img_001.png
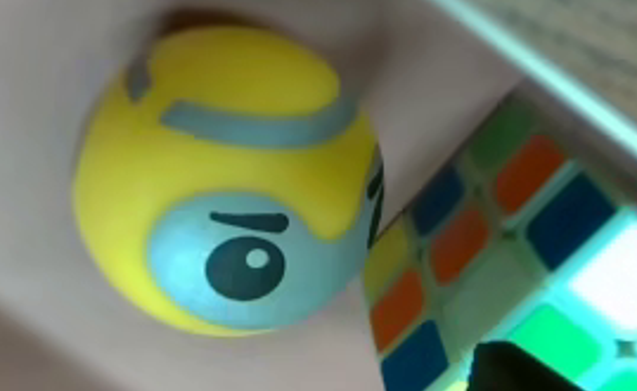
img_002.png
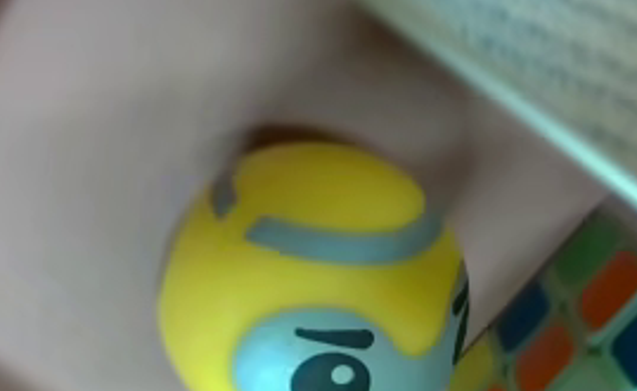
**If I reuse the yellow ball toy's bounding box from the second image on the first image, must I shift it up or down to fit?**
Up.

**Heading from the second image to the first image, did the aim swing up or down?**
Down.

